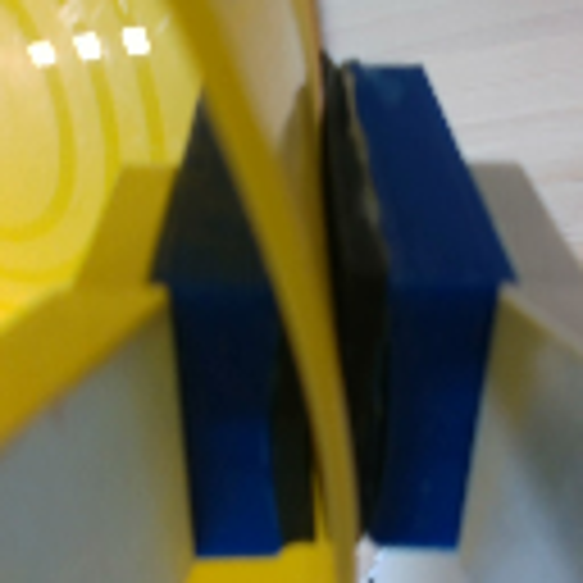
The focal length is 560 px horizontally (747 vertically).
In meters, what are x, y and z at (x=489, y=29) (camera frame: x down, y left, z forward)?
(-0.119, -0.120, 0.345)

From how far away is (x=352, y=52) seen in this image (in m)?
0.355

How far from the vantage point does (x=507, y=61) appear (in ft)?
1.144

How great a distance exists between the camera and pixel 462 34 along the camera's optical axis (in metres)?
0.348

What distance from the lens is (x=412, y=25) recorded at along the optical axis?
347mm

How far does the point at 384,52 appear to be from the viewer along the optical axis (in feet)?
1.159

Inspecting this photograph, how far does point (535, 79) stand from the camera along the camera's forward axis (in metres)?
0.350

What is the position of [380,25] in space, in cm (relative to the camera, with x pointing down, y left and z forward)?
(-12.2, -5.4, 34.7)

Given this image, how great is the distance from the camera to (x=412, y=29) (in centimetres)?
34.8

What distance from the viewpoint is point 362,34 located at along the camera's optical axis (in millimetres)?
350

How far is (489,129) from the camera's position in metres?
0.365
